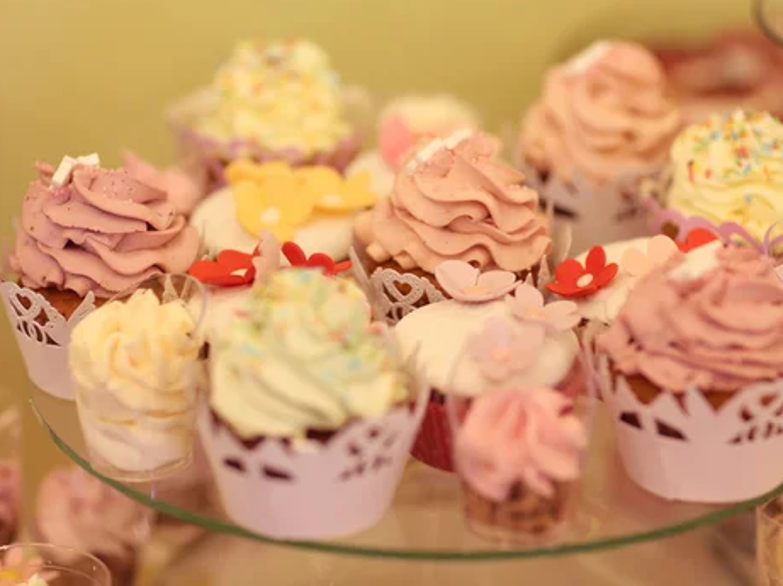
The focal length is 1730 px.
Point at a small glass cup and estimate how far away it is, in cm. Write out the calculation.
Position in the image: (157, 427)
Opposite edges: (121, 479), (184, 276)
Apparent span = sqrt((184 - 121)^2 + (479 - 276)^2) = 213 px
Physical span: about 7.4 cm
Distance from the camera = focal length * physical span / apparent span = 1730 * 7.4 / 213 = 60.1 cm
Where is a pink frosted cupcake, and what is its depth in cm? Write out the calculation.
Position in the image: (84, 255)
Opposite edges: (19, 349), (138, 179)
Apparent span = sqrt((138 - 19)^2 + (349 - 179)^2) = 208 px
Physical span: about 7.8 cm
Distance from the camera = focal length * physical span / apparent span = 1730 * 7.8 / 208 = 64.9 cm
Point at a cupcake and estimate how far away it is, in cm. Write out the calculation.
Position in the image: (308, 411)
Opposite edges: (308, 269), (308, 537)
Apparent span = 537 - 269 = 268 px
Physical span: about 8.8 cm
Distance from the camera = focal length * physical span / apparent span = 1730 * 8.8 / 268 = 56.8 cm
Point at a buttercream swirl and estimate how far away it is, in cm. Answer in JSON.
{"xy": [707, 325], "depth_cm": 58.0}
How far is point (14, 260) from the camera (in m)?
0.66
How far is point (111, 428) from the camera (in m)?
0.60
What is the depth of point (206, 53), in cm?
92.3
